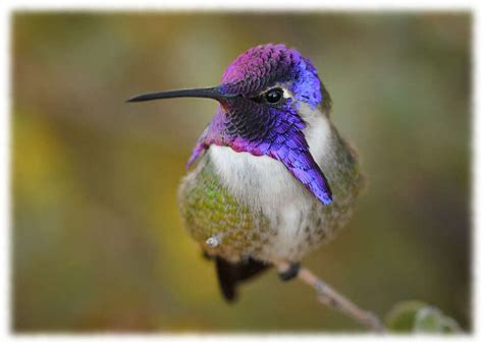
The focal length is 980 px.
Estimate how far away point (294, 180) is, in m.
0.219
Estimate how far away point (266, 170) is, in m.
0.217
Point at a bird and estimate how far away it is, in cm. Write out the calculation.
Position in the image: (266, 167)
Endpoints: (233, 299), (276, 45)
Apparent size = sqrt((276 - 233)^2 + (299 - 45)^2) = 258 px
Real size ≈ 5.8 cm
Distance from the camera = focal length * real size / apparent size = 980 * 5.8 / 258 = 22.0 cm
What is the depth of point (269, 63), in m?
0.205
